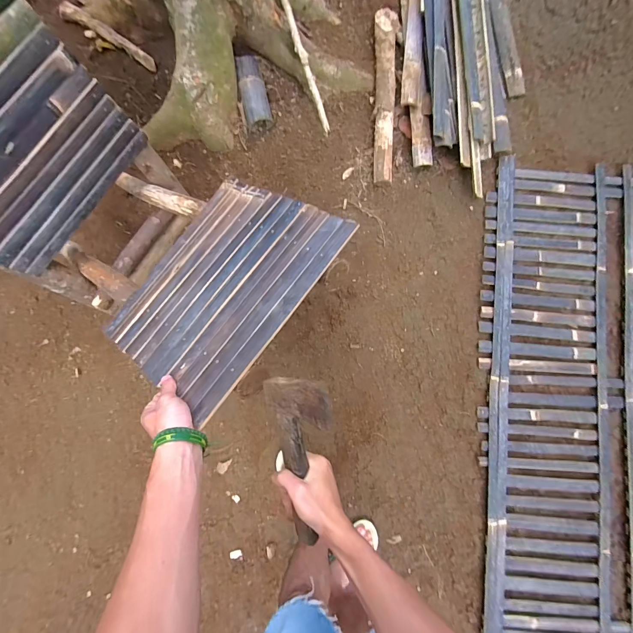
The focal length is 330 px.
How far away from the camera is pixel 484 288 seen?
1.104 meters

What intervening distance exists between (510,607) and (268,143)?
5.503ft

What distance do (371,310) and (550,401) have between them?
2.087 ft

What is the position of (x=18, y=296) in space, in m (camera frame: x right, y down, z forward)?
(-0.995, -0.067, 1.113)

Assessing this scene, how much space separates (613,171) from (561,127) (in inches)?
9.25

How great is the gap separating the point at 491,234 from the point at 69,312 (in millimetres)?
1450

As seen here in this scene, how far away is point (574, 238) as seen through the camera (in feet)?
3.689

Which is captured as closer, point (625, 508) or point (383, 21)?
point (625, 508)

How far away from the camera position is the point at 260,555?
1047mm

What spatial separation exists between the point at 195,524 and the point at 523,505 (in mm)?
1068

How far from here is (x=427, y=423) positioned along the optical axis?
1076 millimetres

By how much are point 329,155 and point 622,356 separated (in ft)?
3.865

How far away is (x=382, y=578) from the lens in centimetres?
39.4

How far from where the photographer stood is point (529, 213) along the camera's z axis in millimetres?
1121

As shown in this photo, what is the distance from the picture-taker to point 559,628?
972 mm

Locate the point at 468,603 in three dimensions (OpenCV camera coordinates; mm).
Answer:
(460, 867, 1006)

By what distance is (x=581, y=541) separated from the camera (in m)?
1.003

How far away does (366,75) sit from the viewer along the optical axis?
1177mm

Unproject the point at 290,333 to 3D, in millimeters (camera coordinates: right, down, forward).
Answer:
(-88, 59, 1129)

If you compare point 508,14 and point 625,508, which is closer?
point 625,508
